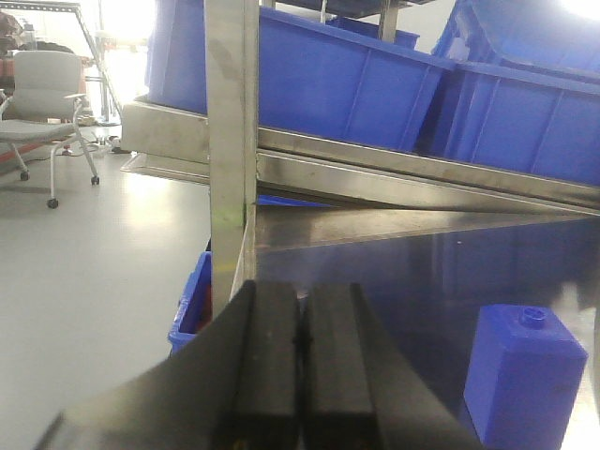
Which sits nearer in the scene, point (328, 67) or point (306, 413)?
point (306, 413)

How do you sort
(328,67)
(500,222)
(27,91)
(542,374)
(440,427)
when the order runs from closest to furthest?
(440,427), (542,374), (500,222), (328,67), (27,91)

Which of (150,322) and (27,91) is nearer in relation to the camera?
(150,322)

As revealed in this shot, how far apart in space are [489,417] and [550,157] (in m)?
0.583

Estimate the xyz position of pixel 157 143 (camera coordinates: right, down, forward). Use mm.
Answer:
(-186, -86, 656)

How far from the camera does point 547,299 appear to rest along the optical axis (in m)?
0.443

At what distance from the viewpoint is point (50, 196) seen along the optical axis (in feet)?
9.114

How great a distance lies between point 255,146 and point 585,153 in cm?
52.1

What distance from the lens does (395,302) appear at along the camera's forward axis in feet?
1.379

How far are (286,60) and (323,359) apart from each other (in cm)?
65.8

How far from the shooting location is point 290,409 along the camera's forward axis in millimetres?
72

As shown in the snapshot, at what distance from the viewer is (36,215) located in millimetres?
2502

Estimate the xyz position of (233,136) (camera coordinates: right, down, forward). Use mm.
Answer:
(-71, -89, 602)

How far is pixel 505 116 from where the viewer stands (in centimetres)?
70.2

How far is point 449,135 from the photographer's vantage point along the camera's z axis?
0.732m

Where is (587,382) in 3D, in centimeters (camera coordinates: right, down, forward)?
(21.2, 12.7, 32.9)

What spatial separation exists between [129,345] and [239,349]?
1.575m

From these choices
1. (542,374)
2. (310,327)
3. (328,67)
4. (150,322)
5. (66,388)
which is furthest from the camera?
(150,322)

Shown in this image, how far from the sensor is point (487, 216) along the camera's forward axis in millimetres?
660

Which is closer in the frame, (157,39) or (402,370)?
(402,370)

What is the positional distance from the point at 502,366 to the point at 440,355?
0.102m

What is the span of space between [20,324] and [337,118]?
1429 millimetres

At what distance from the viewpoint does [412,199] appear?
674mm
